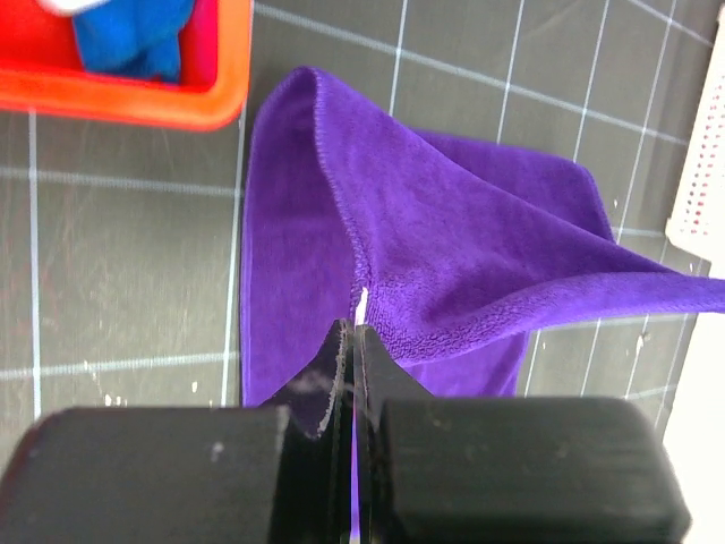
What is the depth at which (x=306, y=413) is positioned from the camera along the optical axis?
0.074 metres

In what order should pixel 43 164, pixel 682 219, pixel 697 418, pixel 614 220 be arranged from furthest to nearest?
pixel 697 418 → pixel 682 219 → pixel 614 220 → pixel 43 164

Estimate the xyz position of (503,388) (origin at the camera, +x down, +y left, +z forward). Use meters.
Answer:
(0.111, -0.136, 0.432)

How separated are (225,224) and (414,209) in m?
0.119

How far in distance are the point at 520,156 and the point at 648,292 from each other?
0.574 feet

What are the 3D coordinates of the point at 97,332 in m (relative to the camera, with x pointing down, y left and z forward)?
(0.034, 0.154, 0.256)

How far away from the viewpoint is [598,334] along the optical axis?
0.518 meters

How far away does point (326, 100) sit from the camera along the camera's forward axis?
24.3 cm

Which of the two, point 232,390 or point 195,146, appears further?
point 232,390

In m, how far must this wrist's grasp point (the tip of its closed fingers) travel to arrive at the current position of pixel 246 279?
0.160

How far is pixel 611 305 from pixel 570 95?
26.1 centimetres

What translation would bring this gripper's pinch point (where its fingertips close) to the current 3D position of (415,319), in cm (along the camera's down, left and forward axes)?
(0.0, -2.4, 3.3)

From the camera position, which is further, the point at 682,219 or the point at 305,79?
the point at 682,219

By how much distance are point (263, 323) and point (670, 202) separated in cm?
50.6

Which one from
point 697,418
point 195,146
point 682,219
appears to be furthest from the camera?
point 697,418

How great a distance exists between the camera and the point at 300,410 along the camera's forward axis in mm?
75

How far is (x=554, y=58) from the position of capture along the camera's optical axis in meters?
0.383

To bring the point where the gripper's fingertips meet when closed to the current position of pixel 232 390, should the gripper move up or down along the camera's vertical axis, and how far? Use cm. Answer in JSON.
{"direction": "down", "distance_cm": 6.2}

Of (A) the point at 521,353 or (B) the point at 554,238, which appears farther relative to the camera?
(A) the point at 521,353

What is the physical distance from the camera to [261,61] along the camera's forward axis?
0.874 feet

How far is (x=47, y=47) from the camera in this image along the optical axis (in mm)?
209

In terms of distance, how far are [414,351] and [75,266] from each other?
0.195 m

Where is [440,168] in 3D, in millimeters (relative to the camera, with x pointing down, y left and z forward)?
(-66, -47, 276)

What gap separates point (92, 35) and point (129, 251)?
11.0cm

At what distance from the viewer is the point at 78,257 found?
0.797 feet

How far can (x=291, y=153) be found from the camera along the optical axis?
28.0 cm

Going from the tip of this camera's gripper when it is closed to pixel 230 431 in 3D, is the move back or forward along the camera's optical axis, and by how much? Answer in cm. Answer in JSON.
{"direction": "back", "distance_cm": 11.6}
